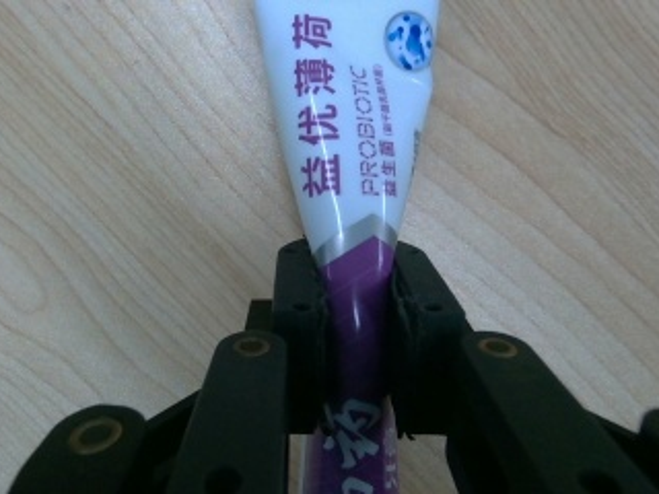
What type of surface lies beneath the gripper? A light surface with wood grain.
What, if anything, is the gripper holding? The gripper is holding a white and purple tube.
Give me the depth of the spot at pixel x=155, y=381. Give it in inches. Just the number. 4.6
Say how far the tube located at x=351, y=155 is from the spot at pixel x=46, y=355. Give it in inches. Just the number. 3.8
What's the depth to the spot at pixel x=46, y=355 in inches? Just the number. 4.5
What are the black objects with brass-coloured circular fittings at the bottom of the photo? Parts of the gripper.
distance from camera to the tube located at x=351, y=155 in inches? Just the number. 3.4
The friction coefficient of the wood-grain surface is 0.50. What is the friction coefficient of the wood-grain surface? The friction coefficient of the wood-grain surface is 0.50.
